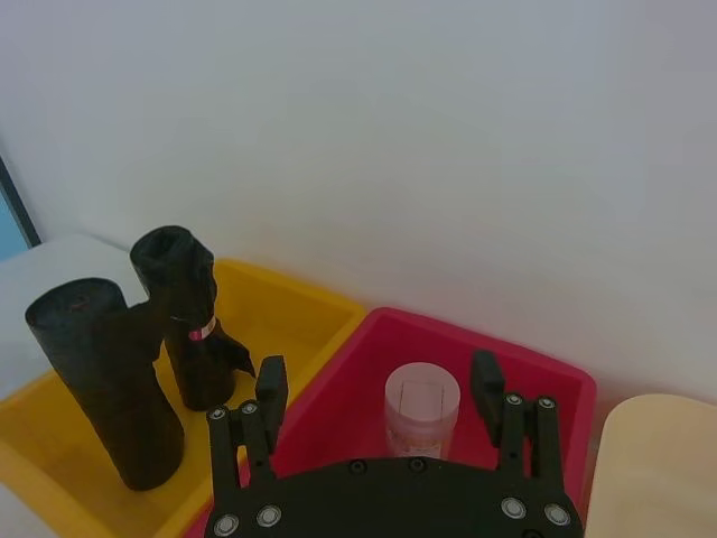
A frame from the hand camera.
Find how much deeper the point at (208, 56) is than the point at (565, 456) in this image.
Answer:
93 mm
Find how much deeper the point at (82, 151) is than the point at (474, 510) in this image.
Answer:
434 mm
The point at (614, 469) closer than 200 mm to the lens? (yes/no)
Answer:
no
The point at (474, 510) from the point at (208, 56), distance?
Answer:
373 mm
